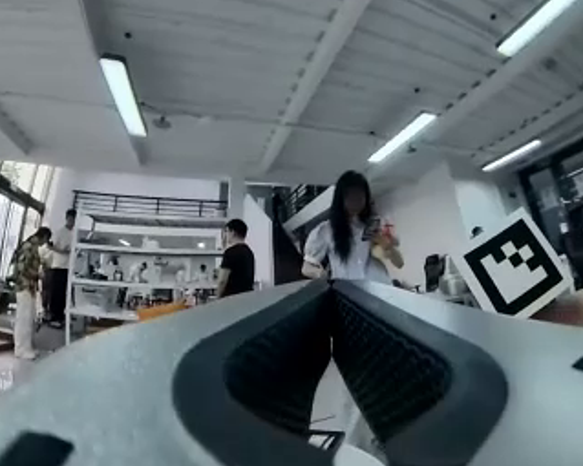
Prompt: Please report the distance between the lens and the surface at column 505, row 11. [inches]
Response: It's 56.8 inches away.

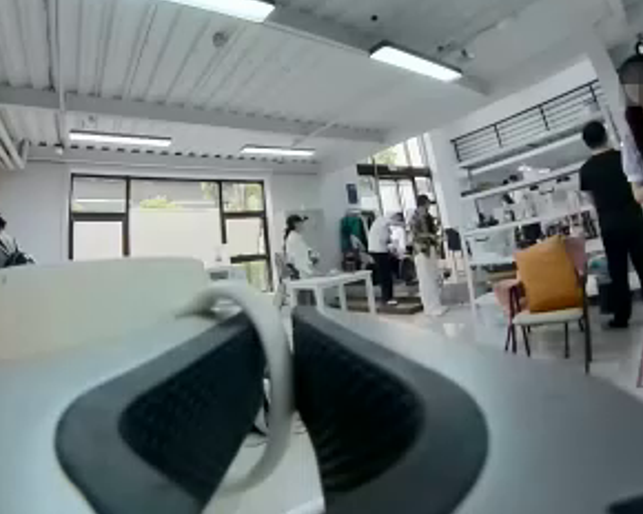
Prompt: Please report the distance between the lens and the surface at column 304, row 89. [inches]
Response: It's 136.6 inches away.

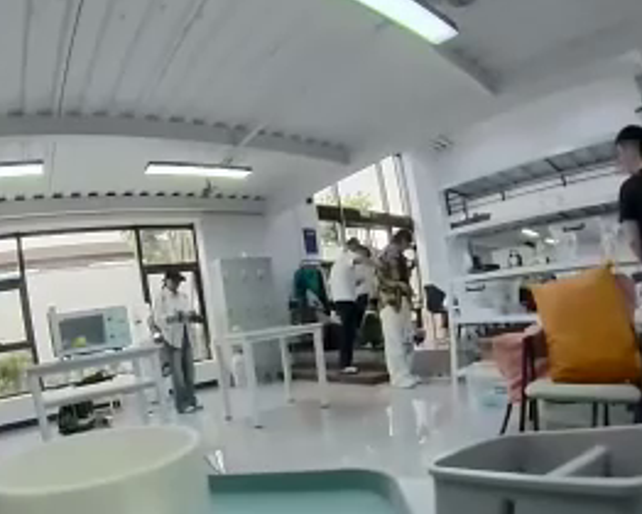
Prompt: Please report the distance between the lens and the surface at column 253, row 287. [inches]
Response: It's 212.6 inches away.

